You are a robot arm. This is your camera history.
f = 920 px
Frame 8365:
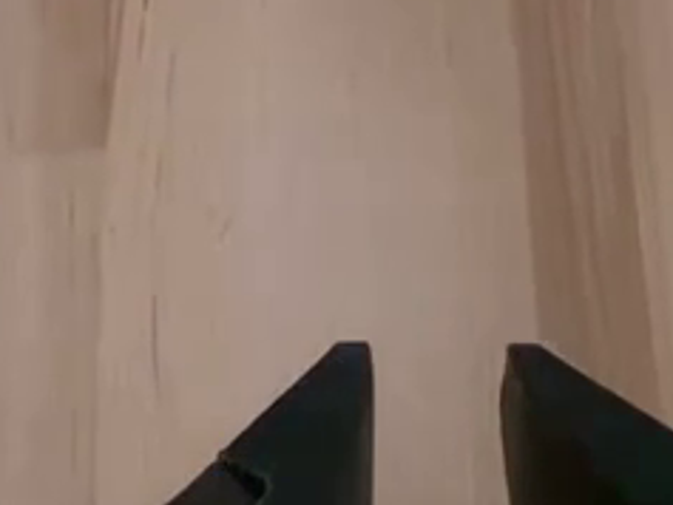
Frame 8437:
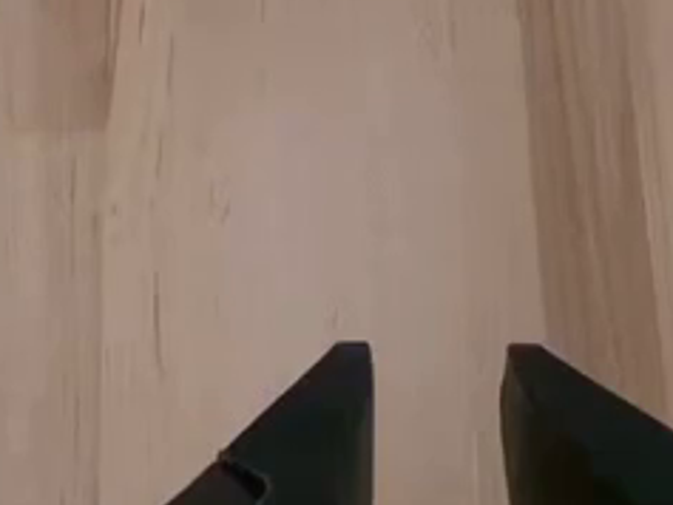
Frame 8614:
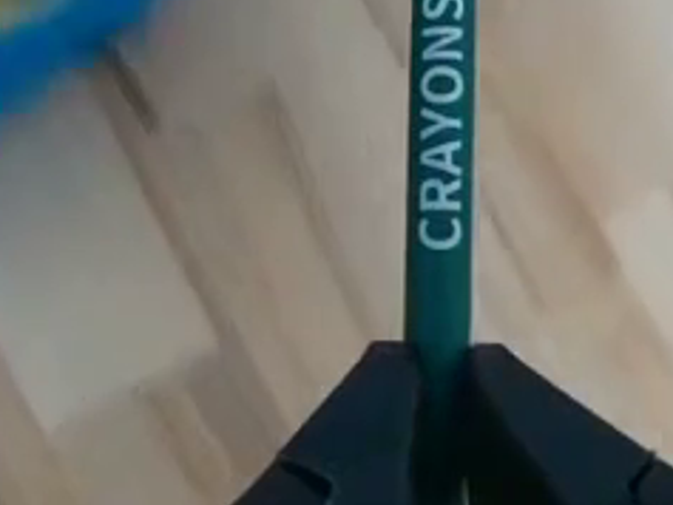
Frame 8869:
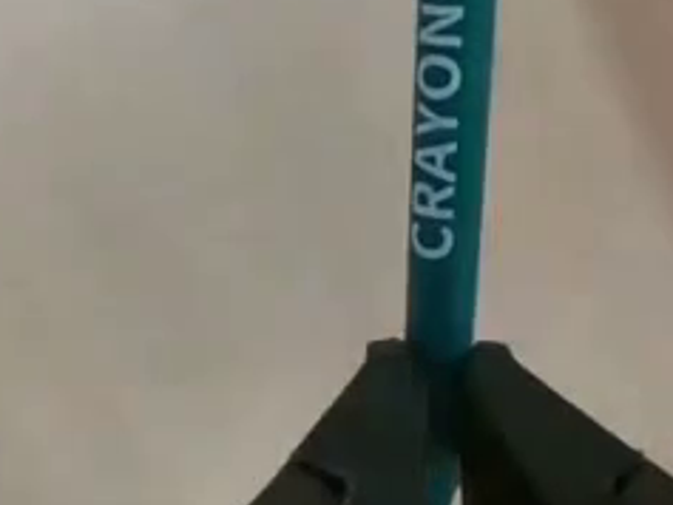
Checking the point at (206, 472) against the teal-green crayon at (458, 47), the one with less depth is the teal-green crayon at (458, 47).
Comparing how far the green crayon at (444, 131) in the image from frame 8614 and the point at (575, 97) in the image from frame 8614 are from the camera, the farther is the point at (575, 97) in the image from frame 8614.
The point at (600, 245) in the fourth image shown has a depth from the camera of 14 centimeters.
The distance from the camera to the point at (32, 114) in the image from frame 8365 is 25 centimeters.
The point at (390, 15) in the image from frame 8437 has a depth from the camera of 25 centimeters.
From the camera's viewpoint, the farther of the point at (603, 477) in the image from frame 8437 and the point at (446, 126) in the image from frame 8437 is the point at (446, 126) in the image from frame 8437.
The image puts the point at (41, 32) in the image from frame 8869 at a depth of 13 centimeters.
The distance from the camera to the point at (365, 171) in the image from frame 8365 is 24 centimeters.
